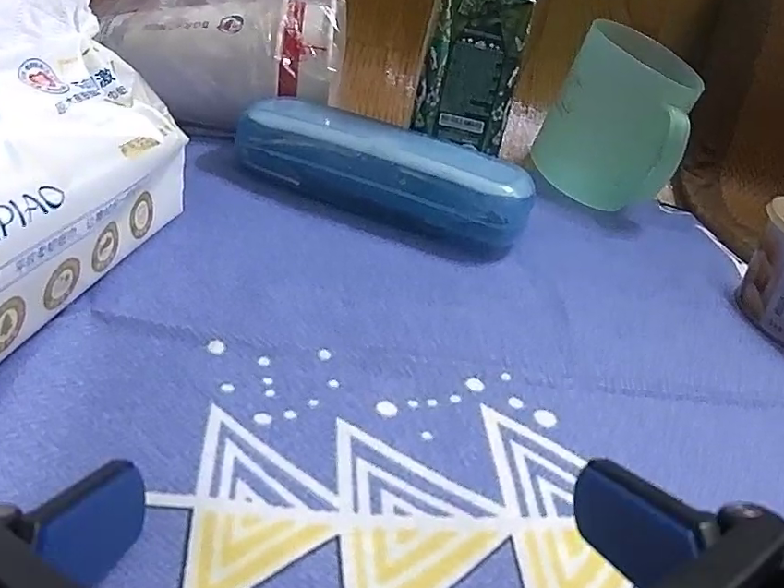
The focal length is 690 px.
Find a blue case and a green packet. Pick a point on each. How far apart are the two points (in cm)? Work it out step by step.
Blue case: at (379, 170), depth ≈ 30.0 cm
Green packet: at (477, 32), depth ≈ 31.0 cm
Gap across the image ≈ 8.6 cm
Depth gap = 31.0 - 30.0 = 1.0 cm
Total distance = √(gap across the image² + depth gap²) = √(8.6² + 1.0²) = 8.7 cm
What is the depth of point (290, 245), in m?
0.274
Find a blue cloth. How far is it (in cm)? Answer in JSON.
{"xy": [379, 508], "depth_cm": 17.2}
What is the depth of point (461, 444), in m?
0.197
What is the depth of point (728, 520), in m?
0.095
